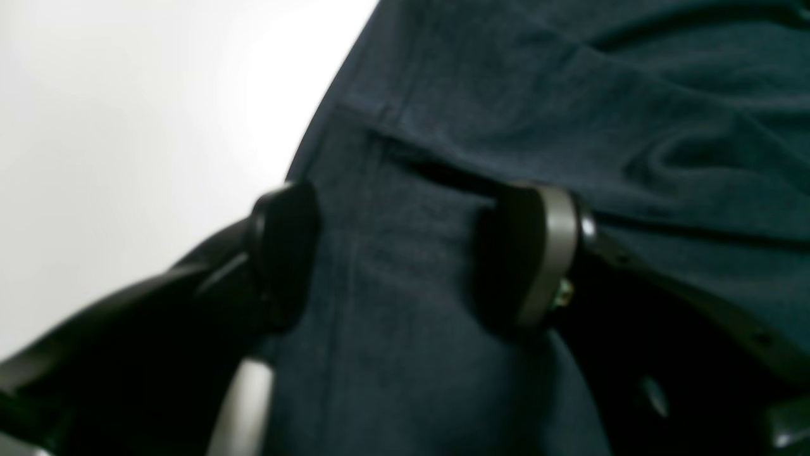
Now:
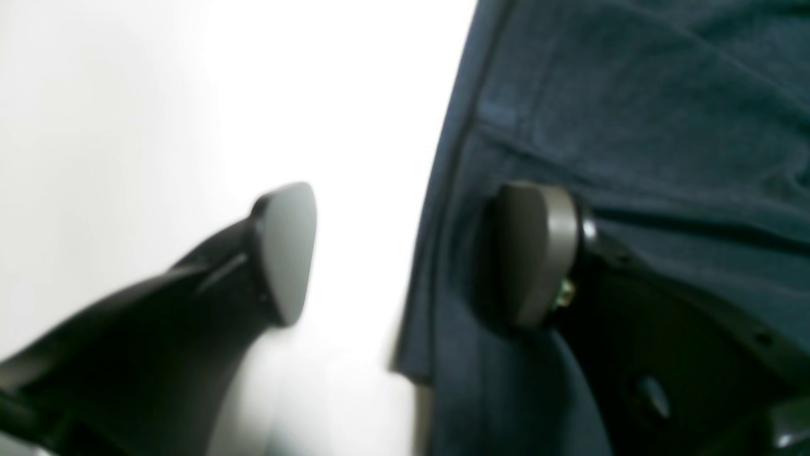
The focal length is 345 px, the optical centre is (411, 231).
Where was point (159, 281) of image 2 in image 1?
on the gripper
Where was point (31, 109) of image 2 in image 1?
out of view
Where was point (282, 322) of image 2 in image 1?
on the gripper
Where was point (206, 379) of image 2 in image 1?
on the gripper
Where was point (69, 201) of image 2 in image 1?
out of view
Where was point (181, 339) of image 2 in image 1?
on the gripper
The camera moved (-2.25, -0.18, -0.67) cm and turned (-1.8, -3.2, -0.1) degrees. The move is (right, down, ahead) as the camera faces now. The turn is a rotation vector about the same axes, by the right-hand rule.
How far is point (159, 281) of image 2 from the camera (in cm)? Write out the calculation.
Same point in image 1: it moves with the camera, so can't triangulate
Estimated depth: about 6.2 cm
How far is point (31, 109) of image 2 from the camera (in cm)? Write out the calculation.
Same point in image 1: out of view, so can't triangulate
Estimated depth: about 12.4 cm
